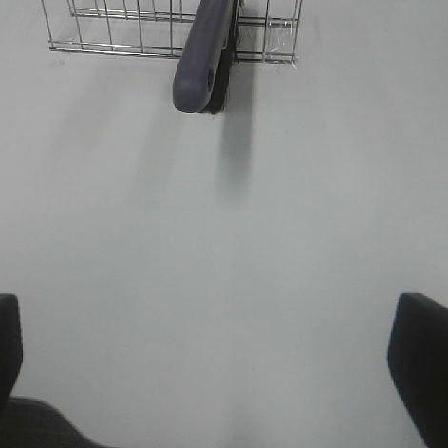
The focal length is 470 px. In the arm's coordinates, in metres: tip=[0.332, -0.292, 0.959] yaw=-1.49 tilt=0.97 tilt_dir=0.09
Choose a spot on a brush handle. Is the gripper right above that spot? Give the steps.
Brush handle: pixel (207, 40)
Going straight down, the gripper lands: below the image
Gap right in the image ≈ 0.004 m
Gap up in the image ≈ 0.264 m
Image right, in the arm's axes = (cos(yaw), sin(yaw)) = (cos(-1.49), sin(-1.49)) = (0.081, -0.997)
Image up, in the arm's axes = (-sin(yaw), cos(yaw)) = (0.997, 0.081)
Move = gap right × image right + gap up × image up = 0.004 × (0.081, -0.997) + 0.264 × (0.997, 0.081) = (0.264, 0.017) m
Target = tip + move = (0.332, -0.292) + (0.264, 0.017) = (0.596, -0.275) m
Length of the move = √(0.264² + 0.017²) = 0.265 m
Lined up (within 0.02 m)? 0.265 ≥ 0.02, so no
